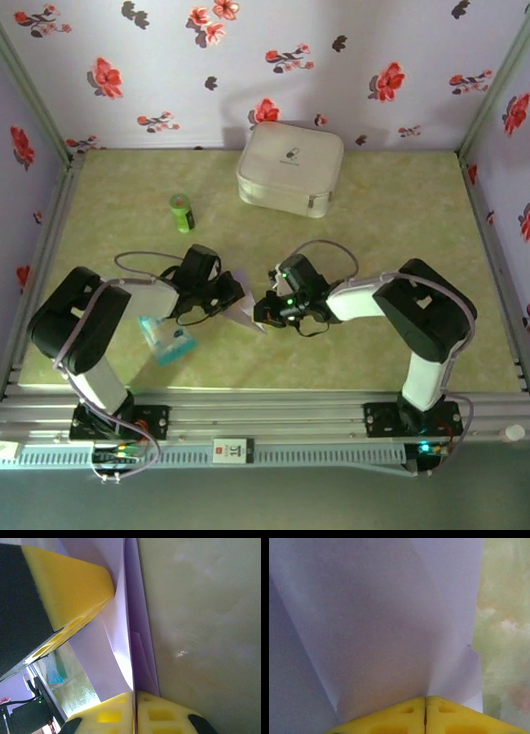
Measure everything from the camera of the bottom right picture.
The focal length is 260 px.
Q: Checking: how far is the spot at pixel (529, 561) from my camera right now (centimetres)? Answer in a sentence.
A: The distance between the lens and the spot at pixel (529, 561) is 11.3 centimetres.
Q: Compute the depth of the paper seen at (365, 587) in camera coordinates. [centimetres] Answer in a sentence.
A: Looking through the camera, the paper seen at (365, 587) is about 6.8 centimetres away.
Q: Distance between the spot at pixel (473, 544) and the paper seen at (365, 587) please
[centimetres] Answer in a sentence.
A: A string stretched from the spot at pixel (473, 544) to the paper seen at (365, 587) would measure 4.5 centimetres.
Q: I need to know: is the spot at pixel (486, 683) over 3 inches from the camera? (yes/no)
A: Yes.
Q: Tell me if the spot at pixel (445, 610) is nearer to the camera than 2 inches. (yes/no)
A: No.
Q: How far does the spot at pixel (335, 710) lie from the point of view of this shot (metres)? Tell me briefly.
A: The depth of the spot at pixel (335, 710) is 0.074 metres.
